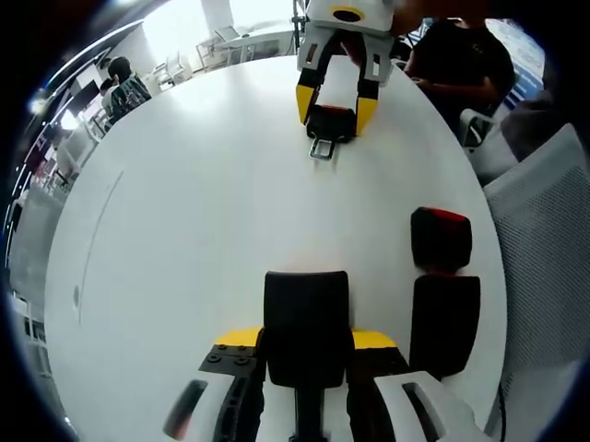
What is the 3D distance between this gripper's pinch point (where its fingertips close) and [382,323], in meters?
0.053

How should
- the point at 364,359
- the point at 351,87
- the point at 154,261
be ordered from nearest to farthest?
1. the point at 364,359
2. the point at 154,261
3. the point at 351,87

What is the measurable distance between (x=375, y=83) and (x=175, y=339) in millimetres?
310

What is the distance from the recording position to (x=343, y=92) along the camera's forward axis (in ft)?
0.798

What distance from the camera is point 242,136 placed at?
208 millimetres

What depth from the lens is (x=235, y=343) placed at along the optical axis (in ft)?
0.262

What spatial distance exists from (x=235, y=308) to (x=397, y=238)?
13.9cm

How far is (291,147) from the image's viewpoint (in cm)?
19.2

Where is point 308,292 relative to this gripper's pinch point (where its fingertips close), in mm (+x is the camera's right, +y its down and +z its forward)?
(-1, -27, -10)

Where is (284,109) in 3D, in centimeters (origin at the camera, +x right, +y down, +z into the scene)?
(-2.7, -17.4, 22.8)

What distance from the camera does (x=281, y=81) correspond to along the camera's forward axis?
0.276 meters

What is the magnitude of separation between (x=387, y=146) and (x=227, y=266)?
0.202 metres

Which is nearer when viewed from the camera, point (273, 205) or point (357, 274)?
point (357, 274)

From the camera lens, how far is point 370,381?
0.052m

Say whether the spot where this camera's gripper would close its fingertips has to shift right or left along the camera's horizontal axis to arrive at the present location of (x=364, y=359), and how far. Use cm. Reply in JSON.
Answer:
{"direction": "right", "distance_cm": 2.2}

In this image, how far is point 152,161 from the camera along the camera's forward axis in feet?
0.707

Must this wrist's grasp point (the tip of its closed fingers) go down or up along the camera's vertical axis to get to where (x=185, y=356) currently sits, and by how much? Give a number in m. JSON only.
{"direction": "down", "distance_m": 0.043}

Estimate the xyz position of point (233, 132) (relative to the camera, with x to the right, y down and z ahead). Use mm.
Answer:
(-90, -133, 215)

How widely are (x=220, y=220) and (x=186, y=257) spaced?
0.153 feet

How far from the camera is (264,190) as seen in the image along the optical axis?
17.3cm

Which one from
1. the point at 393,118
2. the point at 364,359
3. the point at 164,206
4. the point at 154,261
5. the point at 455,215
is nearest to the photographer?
the point at 364,359

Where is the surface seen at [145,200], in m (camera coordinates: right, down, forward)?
(-0.202, -0.045, 0.185)

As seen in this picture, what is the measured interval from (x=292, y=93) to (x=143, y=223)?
0.281 m

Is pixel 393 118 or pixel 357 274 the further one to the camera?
pixel 393 118

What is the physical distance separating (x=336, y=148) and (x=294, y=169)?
0.052 metres

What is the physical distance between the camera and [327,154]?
0.610 feet

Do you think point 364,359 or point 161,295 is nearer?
point 364,359
